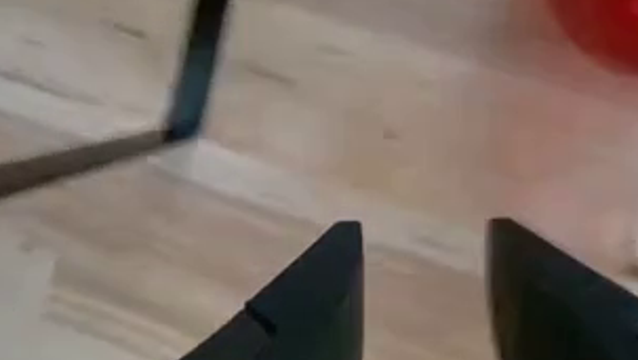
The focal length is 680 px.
how about point (129, 300), is it farther than 40 cm from the camera
True or false?
Answer: false
distance from point (51, 81) to point (512, 260) (centimeters)?
Answer: About 16.8 cm apart.
Camera-to-point (573, 266) range (centimeters)?
Answer: 8.5 cm.
Depth reading at point (51, 81) (centimeters)?
Answer: That's 21.2 cm.
How far away does point (512, 260) sit from the point where this was shot (centimeters)?
Answer: It's 9.0 cm away.
